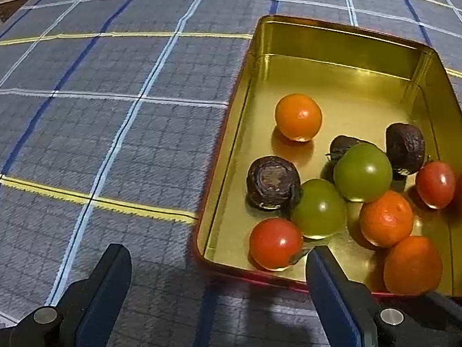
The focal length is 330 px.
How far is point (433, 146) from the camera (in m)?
0.24
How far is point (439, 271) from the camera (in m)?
0.15
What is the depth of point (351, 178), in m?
0.18
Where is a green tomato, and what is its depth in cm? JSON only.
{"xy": [317, 215], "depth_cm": 18.4}
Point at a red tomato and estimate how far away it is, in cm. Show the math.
Position in the image: (276, 239)
Edges: (249, 244), (301, 244)
Size in pixels = 301 - 249 = 52 px
Physical size ~ 3.0 cm
Distance = focal length * physical size / size in pixels = 330 * 3.0 / 52 = 19.0 cm
